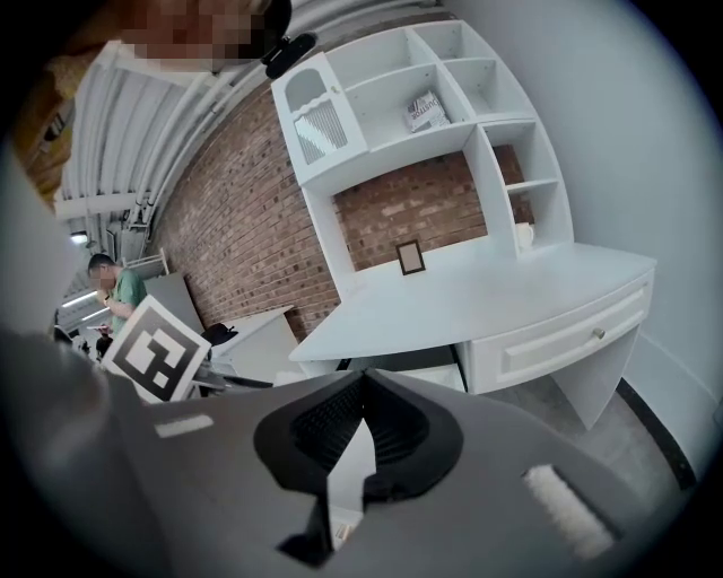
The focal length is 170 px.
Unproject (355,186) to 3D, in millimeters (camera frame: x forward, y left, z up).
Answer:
(827, 46, 520)

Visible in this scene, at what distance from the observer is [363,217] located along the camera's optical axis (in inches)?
34.11

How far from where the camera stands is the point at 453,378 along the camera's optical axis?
0.30m

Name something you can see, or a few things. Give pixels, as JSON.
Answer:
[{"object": "closed drawer", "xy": [576, 334]}]

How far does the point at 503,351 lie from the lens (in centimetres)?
24.3

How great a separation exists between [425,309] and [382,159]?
0.59 m

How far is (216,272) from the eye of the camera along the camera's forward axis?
1.30 metres

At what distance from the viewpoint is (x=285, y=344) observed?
3.268 ft

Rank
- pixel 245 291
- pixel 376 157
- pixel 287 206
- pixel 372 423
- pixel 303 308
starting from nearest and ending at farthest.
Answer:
pixel 372 423, pixel 376 157, pixel 287 206, pixel 303 308, pixel 245 291

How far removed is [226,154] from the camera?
3.095ft

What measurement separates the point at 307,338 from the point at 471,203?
3.005 feet

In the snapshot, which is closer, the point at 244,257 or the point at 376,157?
the point at 376,157

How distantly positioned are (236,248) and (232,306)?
57.8 centimetres

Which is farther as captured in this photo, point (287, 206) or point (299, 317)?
point (299, 317)

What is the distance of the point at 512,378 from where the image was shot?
0.25 metres

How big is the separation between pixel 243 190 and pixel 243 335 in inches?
39.94

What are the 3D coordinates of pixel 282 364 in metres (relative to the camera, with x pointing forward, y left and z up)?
(0.942, 0.500, -0.487)

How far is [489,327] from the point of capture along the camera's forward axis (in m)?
0.25
